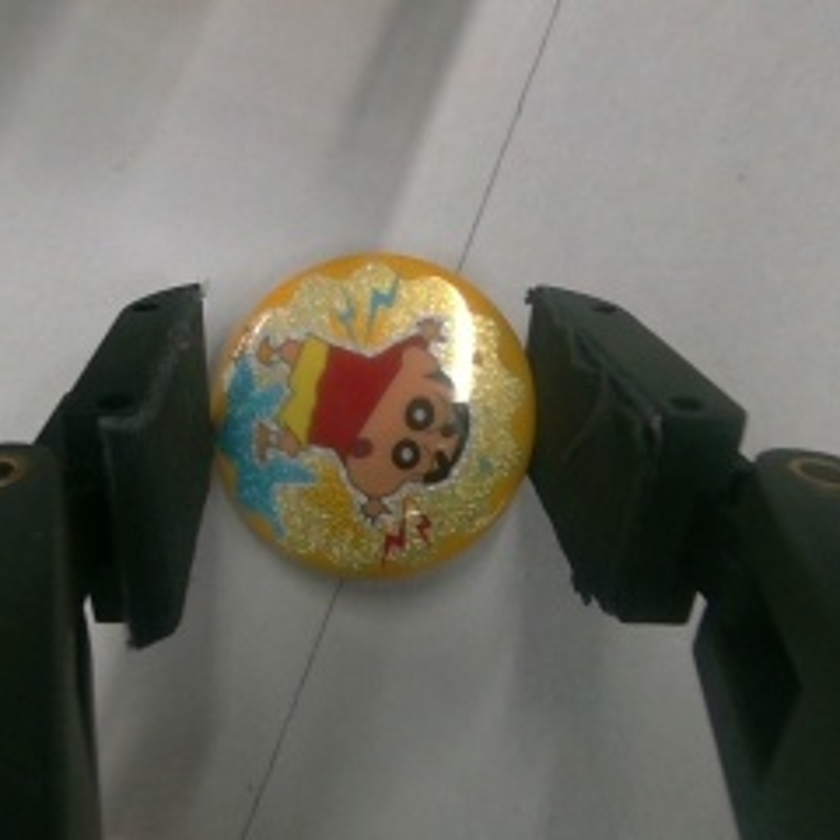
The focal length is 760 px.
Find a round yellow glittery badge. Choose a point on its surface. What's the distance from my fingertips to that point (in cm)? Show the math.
Where the fingertips would meet: at (348, 387), depth ~ 10.8 cm
Round yellow glittery badge: at (372, 404), depth ~ 10.3 cm
Ahead = object depth - fingertip depth = 10.3 - 10.8 = -0.5 cm
Right of the fingertips ~ 0.3 cm
Down from the fingertips ~ 0.2 cm
Distance = sqrt(ahead**2 + right**2 + down**2) = sqrt((-0.5)**2 + 0.3**2 + 0.2**2) = 0.6 cm
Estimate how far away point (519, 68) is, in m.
0.122
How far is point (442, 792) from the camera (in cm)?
10.4
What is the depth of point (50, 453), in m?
0.074
